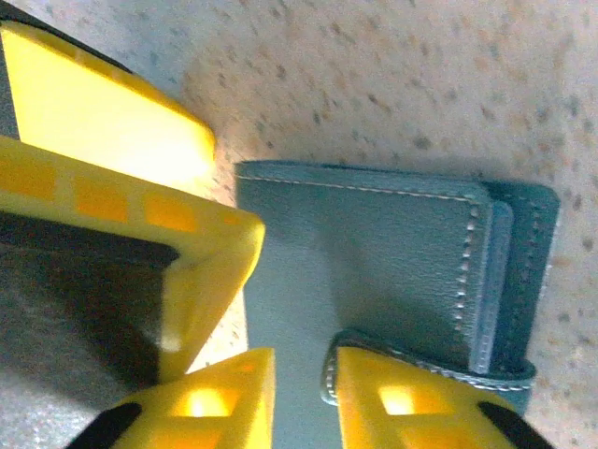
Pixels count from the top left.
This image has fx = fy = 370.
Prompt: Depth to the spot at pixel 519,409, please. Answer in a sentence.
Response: The z-distance from the camera to the spot at pixel 519,409 is 3.2 inches.

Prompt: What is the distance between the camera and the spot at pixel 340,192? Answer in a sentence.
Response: The camera sees the spot at pixel 340,192 at a depth of 3.4 inches.

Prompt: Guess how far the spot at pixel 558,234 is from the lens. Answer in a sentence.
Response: The distance between the lens and the spot at pixel 558,234 is 3.1 inches.

